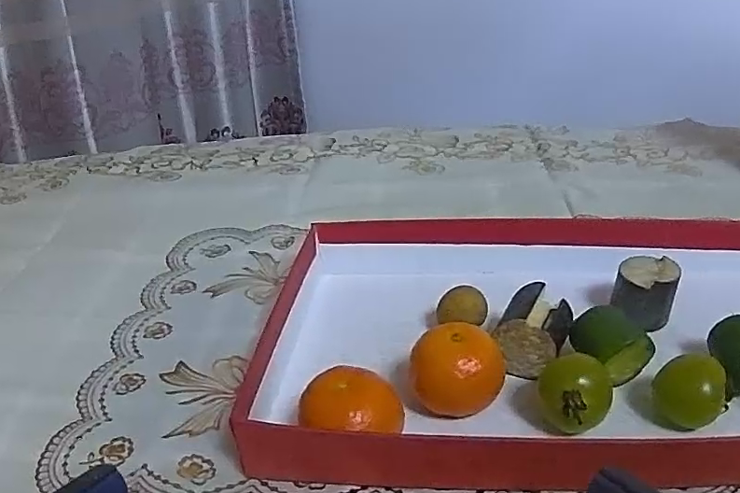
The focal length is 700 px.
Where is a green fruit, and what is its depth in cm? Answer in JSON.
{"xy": [738, 340], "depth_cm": 30.1}
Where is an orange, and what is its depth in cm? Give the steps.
Position in the image: (458, 370)
Edge pixels: (410, 369), (504, 369)
Size in the image = 504 - 410 = 94 px
True size ≈ 4.1 cm
Depth = focal length * true size / size in the image = 700 * 4.1 / 94 = 30.5 cm
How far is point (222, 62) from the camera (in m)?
1.246
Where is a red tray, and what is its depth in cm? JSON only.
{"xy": [359, 294], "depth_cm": 40.8}
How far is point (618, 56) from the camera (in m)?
1.074
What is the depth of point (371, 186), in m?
0.559
